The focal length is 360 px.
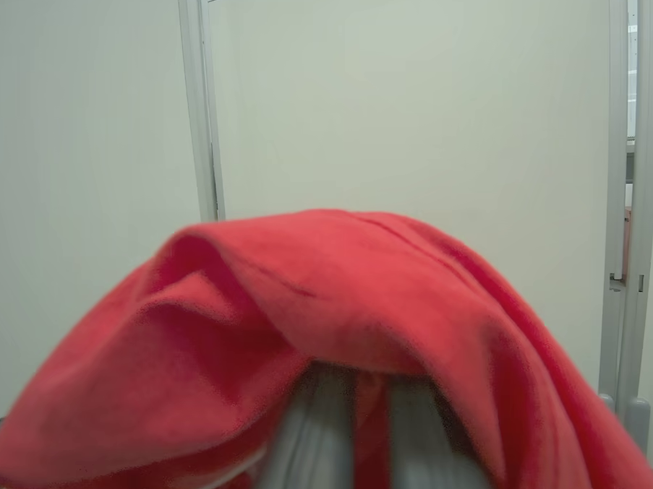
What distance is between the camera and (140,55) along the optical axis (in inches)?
31.06

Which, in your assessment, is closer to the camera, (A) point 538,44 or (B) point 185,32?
(A) point 538,44

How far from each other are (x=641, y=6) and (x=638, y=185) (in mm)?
339

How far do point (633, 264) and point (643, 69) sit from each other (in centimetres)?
37.4

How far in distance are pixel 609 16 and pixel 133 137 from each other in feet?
3.337

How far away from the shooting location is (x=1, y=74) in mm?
702

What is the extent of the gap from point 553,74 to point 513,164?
0.623 ft

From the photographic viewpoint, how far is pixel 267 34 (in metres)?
0.910

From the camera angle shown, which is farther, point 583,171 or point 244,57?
point 244,57

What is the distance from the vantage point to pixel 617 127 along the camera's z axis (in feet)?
2.032

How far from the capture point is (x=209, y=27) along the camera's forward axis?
947mm

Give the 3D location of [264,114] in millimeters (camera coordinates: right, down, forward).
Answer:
(-164, -345, 948)

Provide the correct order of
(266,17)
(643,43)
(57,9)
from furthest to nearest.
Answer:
(266,17), (57,9), (643,43)

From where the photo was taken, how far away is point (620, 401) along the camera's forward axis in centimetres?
66.2

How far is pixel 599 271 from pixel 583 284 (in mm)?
40

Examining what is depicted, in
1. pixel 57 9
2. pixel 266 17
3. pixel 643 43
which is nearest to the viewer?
pixel 643 43

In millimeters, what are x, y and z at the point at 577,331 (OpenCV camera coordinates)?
(525, 183, 691)

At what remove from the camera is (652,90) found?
1.919 feet

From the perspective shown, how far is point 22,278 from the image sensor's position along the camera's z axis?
0.742 metres

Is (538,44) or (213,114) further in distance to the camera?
(213,114)

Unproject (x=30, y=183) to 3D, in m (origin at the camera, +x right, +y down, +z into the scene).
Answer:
(-0.604, -0.126, 0.754)

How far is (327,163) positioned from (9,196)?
0.659 metres

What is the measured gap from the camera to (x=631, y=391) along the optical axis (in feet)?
2.138
